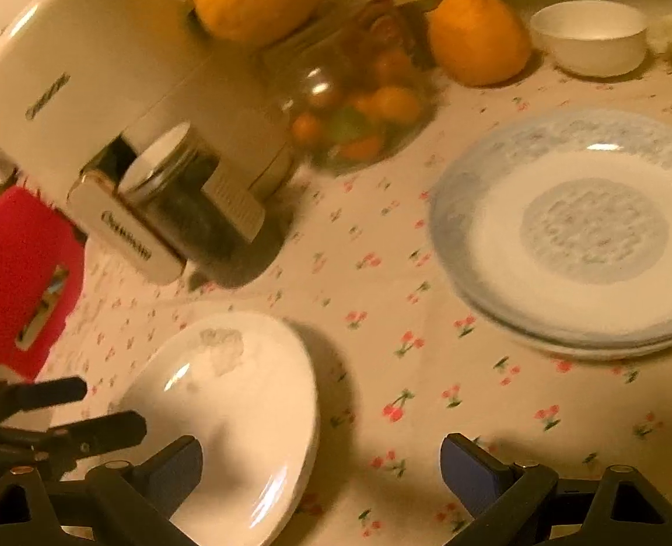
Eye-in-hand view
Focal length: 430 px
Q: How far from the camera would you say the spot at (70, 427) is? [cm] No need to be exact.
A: Around 17 centimetres.
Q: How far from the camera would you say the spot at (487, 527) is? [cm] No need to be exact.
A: Around 6 centimetres.
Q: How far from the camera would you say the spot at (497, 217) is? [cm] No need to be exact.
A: Around 24 centimetres.
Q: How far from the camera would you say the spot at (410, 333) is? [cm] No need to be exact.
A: Around 22 centimetres.
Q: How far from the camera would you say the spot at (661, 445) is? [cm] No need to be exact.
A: Around 13 centimetres.
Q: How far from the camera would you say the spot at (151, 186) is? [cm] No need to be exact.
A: Around 26 centimetres.
